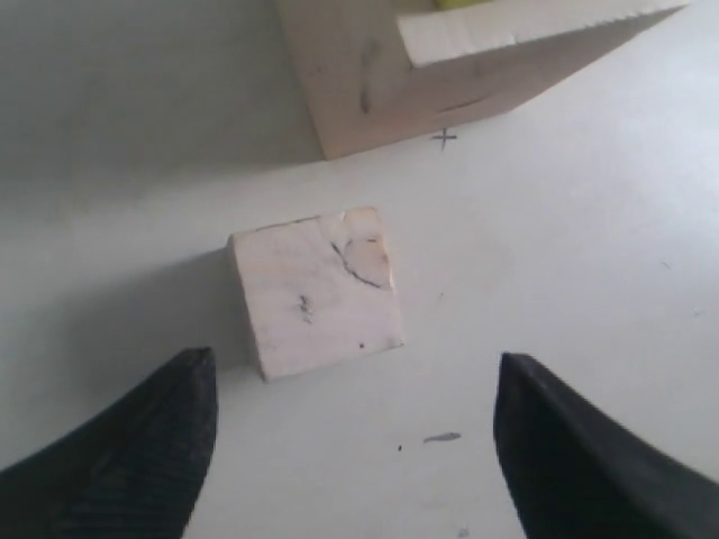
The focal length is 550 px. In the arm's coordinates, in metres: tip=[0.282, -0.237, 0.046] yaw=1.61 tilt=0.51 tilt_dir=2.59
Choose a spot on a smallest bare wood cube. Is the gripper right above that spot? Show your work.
Smallest bare wood cube: pixel (316, 275)
Going straight down, the gripper lands at: (335, 372)
Gap right in the picture ≈ -0.005 m
Gap up in the picture ≈ 0.025 m
Picture right, in the arm's axes = (cos(yaw), sin(yaw)) = (cos(1.61), sin(1.61)) = (-0.039, 0.999)
Picture up, in the arm's axes = (-sin(yaw), cos(yaw)) = (-0.999, -0.039)
Move = gap right · picture right + gap up · picture up = -0.005 · (-0.039, 0.999) + 0.025 · (-0.999, -0.039) = (-0.025, -0.006) m
Target = tip + move = (0.282, -0.237) + (-0.025, -0.006) = (0.257, -0.243) m
Distance to move = √((-0.025)² + (-0.006)²) = 0.026 m
Lined up (within 0.02 m)? 0.026 ≥ 0.02, so no
